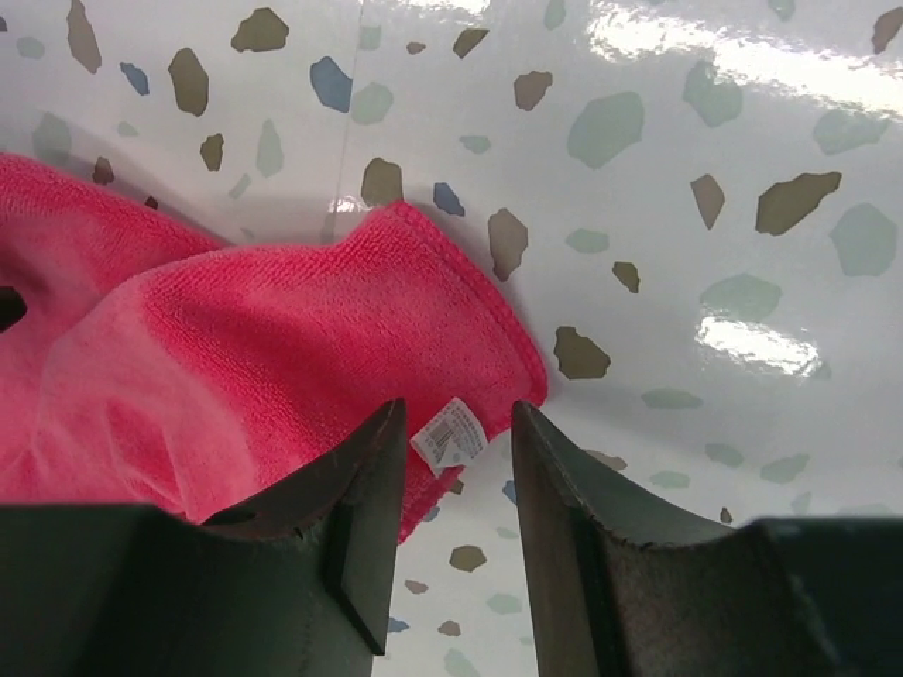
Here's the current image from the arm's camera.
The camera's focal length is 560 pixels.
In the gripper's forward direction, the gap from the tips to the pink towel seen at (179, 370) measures 0.02 meters.
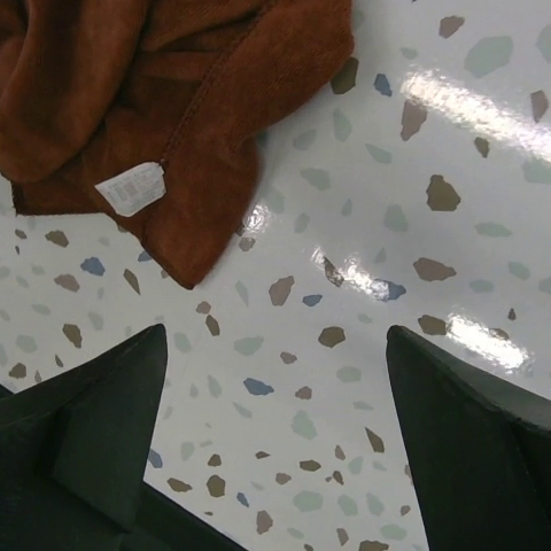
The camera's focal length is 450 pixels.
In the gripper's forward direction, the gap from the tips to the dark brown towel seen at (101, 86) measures 0.13 meters.
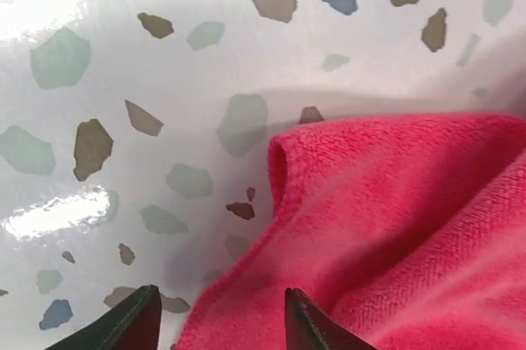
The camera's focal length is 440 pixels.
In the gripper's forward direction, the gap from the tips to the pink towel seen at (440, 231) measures 0.01 meters.
